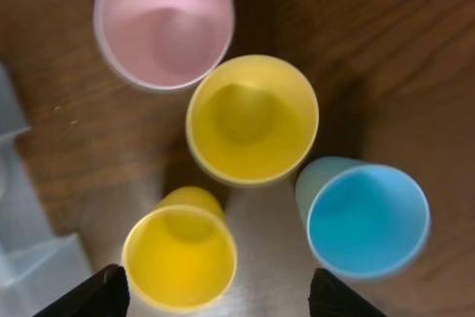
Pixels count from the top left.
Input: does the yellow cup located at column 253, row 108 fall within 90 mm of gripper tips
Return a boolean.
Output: false
